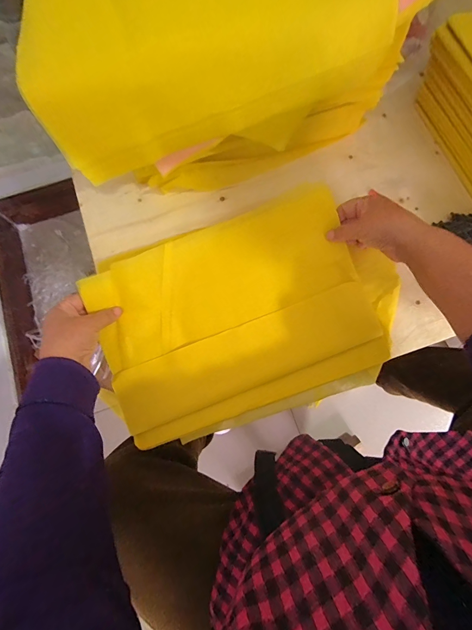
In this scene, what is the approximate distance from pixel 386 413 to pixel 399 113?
0.623 metres

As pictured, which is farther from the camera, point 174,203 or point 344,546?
point 174,203

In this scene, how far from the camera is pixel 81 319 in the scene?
359 millimetres

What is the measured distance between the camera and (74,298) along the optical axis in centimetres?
38.4

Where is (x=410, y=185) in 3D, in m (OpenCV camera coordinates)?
(0.275, -0.204, 0.479)

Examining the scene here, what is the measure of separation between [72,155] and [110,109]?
0.209 feet

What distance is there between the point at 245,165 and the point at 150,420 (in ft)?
1.335

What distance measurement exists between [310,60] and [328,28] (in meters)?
0.028

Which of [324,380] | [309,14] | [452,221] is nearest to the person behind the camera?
[309,14]

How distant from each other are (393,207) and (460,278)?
0.117 meters

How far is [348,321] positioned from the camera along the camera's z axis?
0.417m

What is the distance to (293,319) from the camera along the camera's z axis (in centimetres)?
42.0

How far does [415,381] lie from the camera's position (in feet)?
2.033

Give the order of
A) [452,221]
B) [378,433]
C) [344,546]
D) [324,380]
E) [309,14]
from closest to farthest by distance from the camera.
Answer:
[344,546]
[309,14]
[324,380]
[452,221]
[378,433]

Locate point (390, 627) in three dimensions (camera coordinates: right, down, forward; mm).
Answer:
(82, 167, 162)

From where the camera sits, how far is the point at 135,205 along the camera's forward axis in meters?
0.485

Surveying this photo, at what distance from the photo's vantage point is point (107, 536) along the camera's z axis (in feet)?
0.937

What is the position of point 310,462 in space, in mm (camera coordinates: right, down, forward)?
(89, 176, 363)

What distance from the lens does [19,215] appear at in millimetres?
914

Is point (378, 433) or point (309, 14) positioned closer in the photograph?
point (309, 14)

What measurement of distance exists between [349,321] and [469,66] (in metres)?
0.358

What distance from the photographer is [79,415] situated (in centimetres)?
31.1
